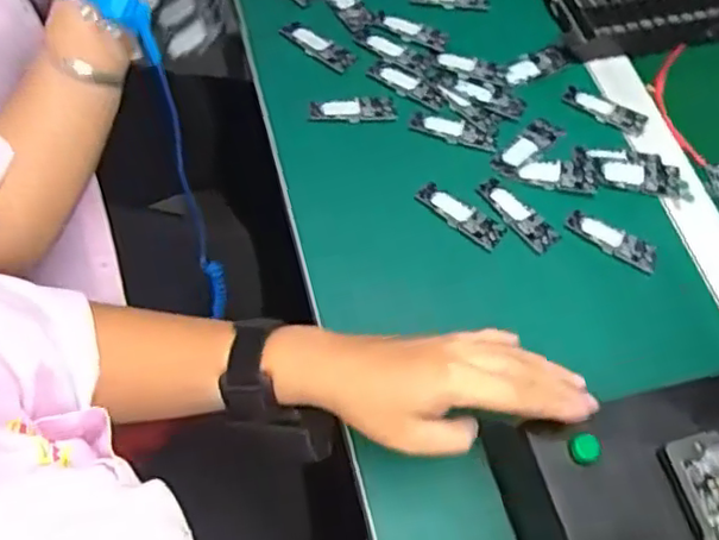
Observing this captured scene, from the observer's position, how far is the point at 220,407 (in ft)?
1.47

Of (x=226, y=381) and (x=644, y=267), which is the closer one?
(x=226, y=381)

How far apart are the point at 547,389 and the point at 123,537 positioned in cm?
23.5

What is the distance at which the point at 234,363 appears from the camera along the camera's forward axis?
42.1 cm

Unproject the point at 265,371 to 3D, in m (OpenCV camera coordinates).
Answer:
(-0.055, 0.060, 0.416)

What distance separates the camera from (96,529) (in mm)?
301

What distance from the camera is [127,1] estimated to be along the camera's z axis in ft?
1.53

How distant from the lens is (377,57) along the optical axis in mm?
647

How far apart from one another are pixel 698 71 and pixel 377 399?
50.4cm

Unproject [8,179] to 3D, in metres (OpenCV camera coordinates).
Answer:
(-0.235, -0.061, 0.466)

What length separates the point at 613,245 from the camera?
1.865 feet

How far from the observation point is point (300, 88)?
60.7 cm

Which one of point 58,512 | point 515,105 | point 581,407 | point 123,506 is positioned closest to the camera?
point 58,512

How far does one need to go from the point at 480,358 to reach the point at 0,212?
0.33 m

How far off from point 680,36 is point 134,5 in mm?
512

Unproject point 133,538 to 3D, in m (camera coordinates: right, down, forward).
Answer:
(-0.103, 0.122, 0.318)

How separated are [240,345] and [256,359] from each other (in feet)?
0.04

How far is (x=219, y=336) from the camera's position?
1.411ft

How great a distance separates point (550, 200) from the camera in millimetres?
585

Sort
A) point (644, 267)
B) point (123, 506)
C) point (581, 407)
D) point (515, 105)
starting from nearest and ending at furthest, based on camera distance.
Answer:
point (123, 506)
point (581, 407)
point (644, 267)
point (515, 105)

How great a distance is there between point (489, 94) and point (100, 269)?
1.317 ft

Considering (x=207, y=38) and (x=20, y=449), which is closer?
(x=20, y=449)
